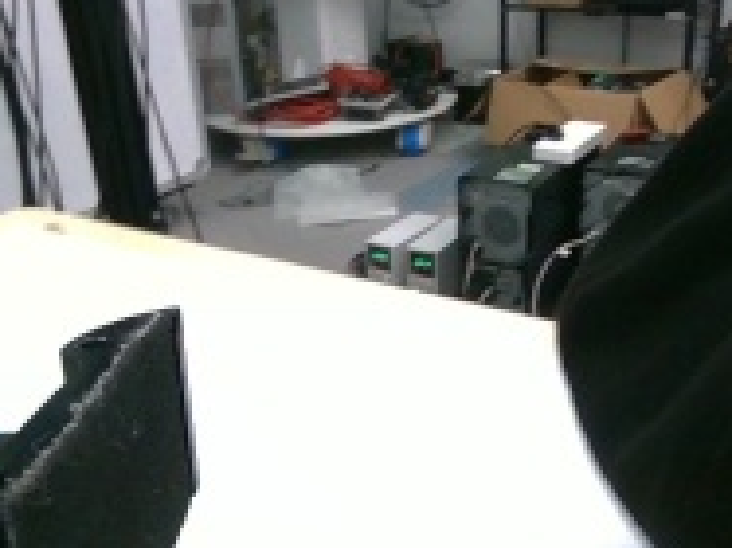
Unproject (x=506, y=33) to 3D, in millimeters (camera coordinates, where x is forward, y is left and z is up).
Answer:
(3250, -541, 914)

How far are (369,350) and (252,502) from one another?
0.150 meters

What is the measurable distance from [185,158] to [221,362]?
6.784 feet

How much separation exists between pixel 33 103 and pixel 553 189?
3.184 feet

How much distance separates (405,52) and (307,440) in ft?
10.075

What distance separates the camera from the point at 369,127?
291.0 centimetres

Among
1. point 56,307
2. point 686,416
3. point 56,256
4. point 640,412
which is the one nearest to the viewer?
point 686,416

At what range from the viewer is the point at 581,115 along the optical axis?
8.445 feet

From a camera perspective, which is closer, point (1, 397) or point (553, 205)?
point (1, 397)

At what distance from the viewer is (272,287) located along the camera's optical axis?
0.617 m

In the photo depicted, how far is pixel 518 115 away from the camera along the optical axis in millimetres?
2701

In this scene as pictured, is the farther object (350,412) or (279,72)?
(279,72)

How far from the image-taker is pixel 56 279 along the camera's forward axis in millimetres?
652

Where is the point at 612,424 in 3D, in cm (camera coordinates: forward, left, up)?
(18.4, -5.5, -3.3)

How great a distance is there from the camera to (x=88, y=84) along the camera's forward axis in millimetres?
1477

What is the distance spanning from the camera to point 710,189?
191 mm

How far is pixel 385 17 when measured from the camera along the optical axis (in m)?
3.561

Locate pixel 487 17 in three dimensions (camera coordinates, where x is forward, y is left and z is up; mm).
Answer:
(3343, -479, 999)

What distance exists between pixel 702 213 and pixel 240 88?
299.7 centimetres

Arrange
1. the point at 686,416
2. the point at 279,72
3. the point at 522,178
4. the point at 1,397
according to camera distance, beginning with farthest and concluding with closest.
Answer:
the point at 279,72, the point at 522,178, the point at 1,397, the point at 686,416

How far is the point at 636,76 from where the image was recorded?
2803 mm

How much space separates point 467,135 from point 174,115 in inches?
47.12

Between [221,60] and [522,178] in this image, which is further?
[221,60]
